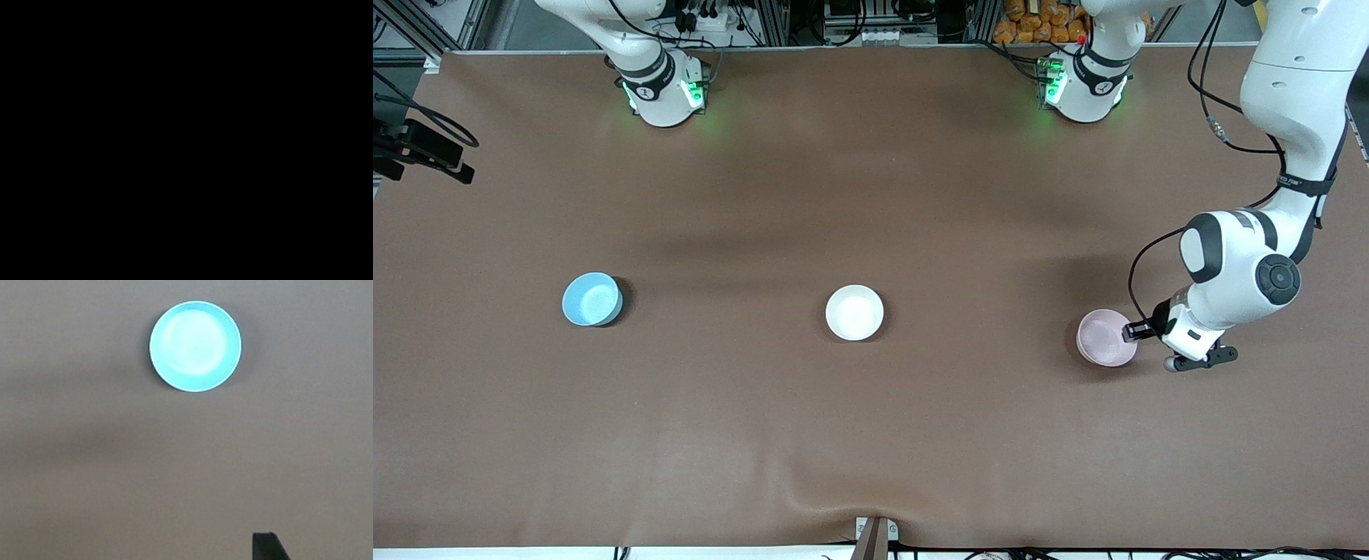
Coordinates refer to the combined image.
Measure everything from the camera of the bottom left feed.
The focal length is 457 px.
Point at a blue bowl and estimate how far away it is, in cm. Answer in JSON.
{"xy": [194, 348], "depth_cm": 63.2}
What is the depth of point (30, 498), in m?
0.688
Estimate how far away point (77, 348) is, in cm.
64.4
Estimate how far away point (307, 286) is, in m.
0.619
